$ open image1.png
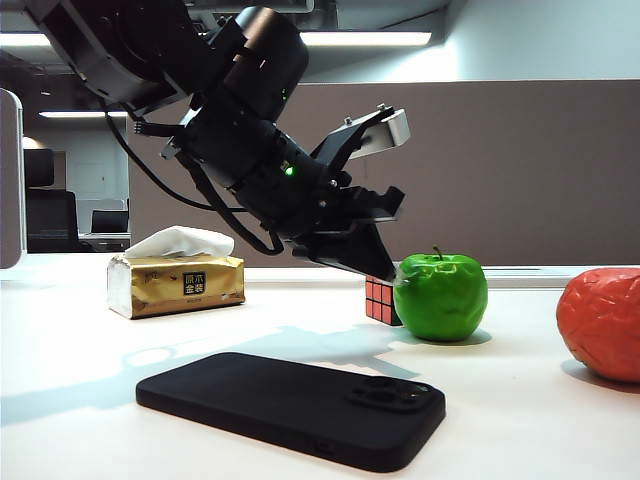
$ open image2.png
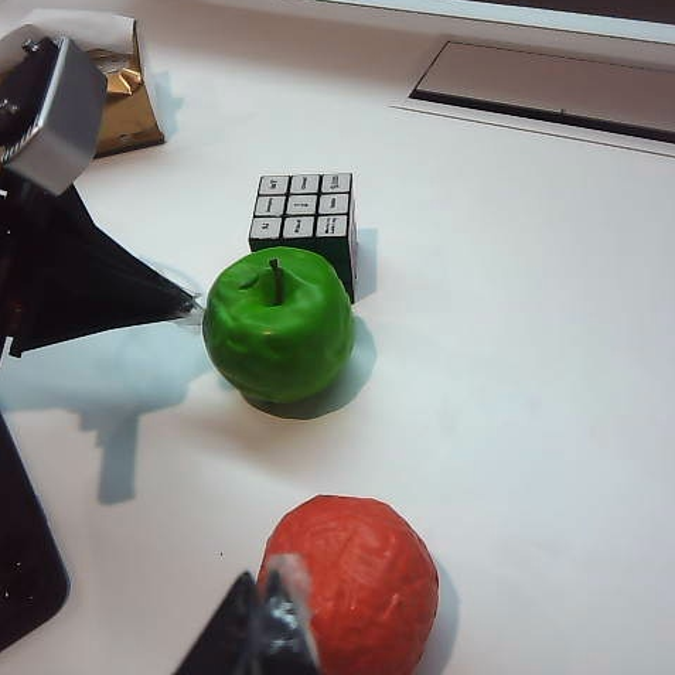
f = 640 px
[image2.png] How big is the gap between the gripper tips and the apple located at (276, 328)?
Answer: Approx. 21.5 centimetres
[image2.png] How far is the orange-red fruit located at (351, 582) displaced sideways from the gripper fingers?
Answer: 1.7 centimetres right
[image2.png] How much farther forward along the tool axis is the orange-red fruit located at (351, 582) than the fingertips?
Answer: Approx. 8.7 centimetres
